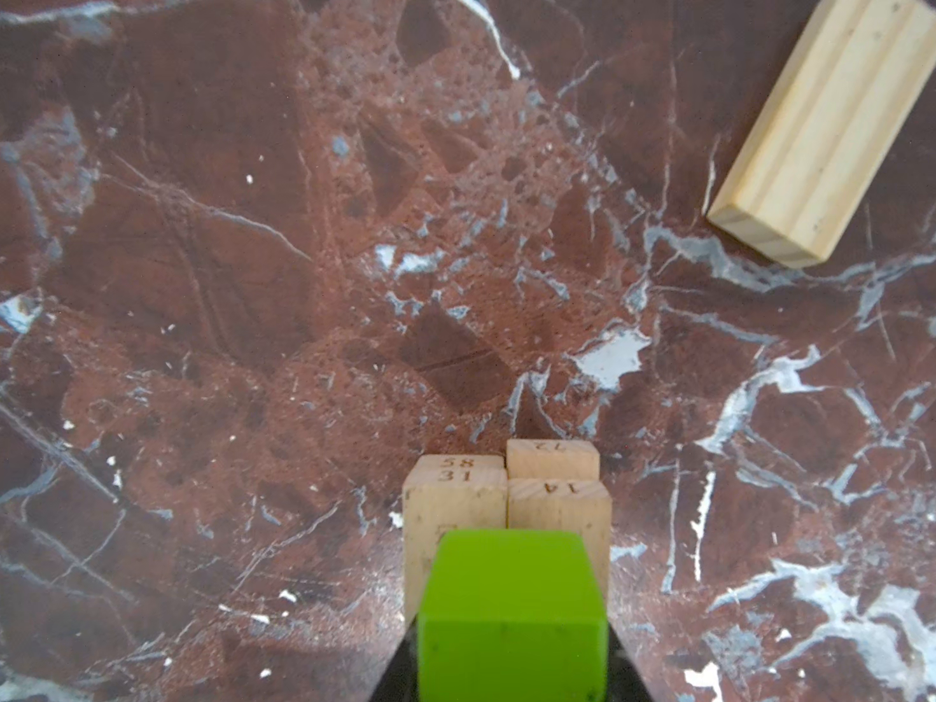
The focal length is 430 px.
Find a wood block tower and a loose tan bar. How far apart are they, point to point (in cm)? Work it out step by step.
Wood block tower: pixel (506, 504), depth ≈ 10.2 cm
Loose tan bar: pixel (827, 132), depth ≈ 10.8 cm
Gap across the image ≈ 11.8 cm
Depth gap = 10.8 - 10.2 = 0.6 cm
Distance = sqrt(gap across the image^2 + depth gap^2) = sqrt(11.8^2 + 0.6^2) = 11.8 cm
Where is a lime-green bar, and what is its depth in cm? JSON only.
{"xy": [509, 580], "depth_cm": 7.5}
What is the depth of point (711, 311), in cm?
12.6
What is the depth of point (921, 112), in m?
0.12
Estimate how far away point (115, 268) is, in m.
0.12
